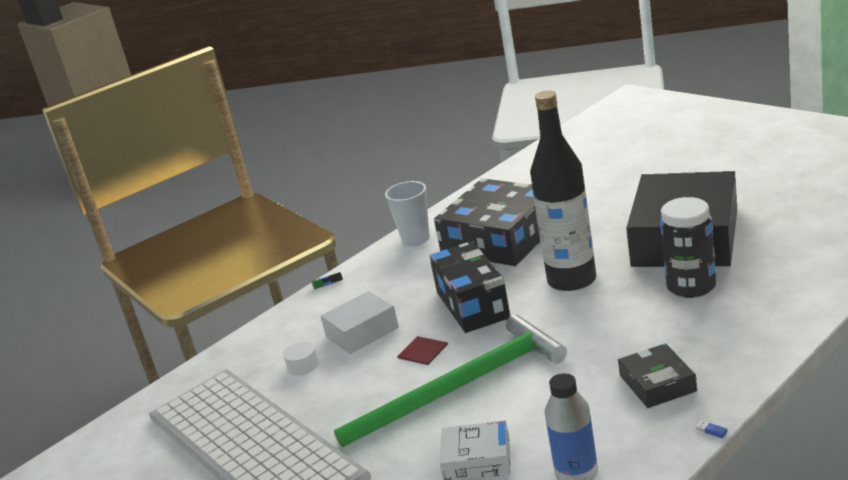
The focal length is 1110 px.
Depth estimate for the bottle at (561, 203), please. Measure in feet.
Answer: 5.2ft
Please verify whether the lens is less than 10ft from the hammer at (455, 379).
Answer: yes
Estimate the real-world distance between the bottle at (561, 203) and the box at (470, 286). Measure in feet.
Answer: 0.6ft
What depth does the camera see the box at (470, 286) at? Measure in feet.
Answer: 5.2ft
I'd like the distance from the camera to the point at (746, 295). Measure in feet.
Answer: 5.1ft
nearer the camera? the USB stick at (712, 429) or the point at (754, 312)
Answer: the USB stick at (712, 429)
